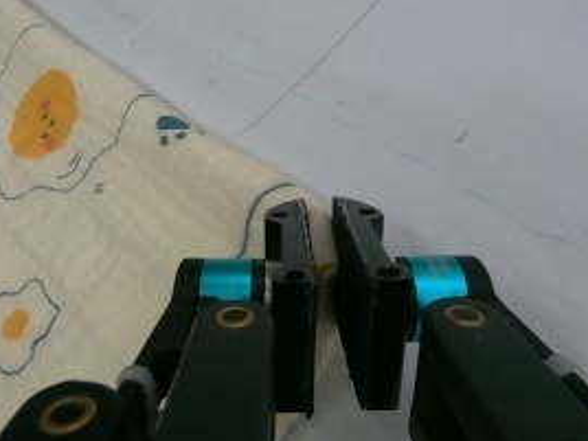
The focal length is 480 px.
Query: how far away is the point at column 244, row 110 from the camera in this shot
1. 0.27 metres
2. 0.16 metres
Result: 2
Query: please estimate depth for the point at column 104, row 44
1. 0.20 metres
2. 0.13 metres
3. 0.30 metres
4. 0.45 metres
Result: 1
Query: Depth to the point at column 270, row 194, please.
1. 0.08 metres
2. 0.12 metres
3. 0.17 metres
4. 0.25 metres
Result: 2
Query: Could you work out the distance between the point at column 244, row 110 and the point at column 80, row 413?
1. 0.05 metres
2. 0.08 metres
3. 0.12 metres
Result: 3
